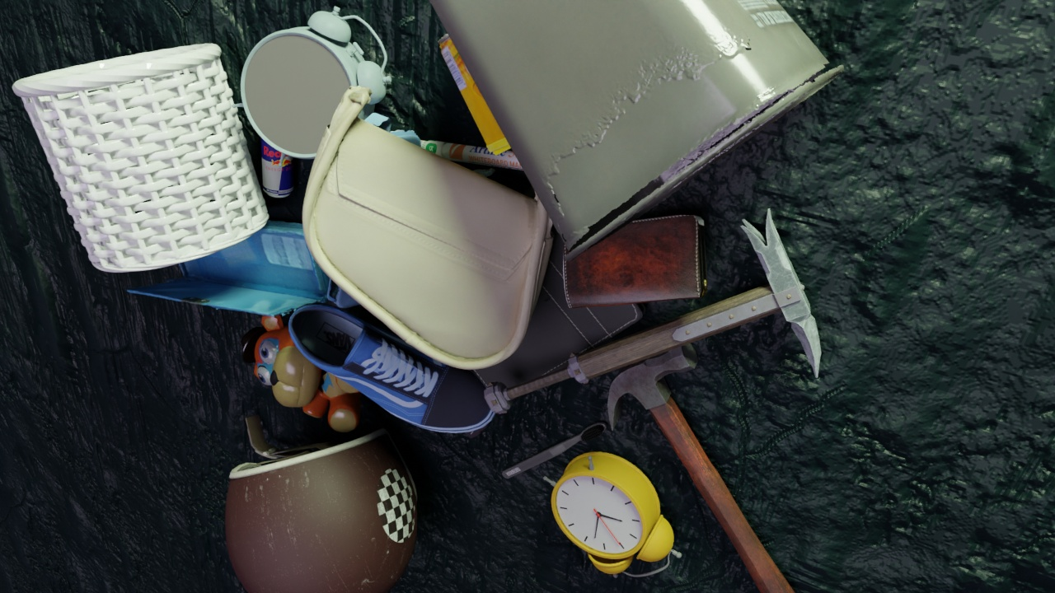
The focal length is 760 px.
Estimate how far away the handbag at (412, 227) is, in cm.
68.5
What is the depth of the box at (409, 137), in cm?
75.2
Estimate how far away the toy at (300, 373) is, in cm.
90.1
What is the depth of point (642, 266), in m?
0.64
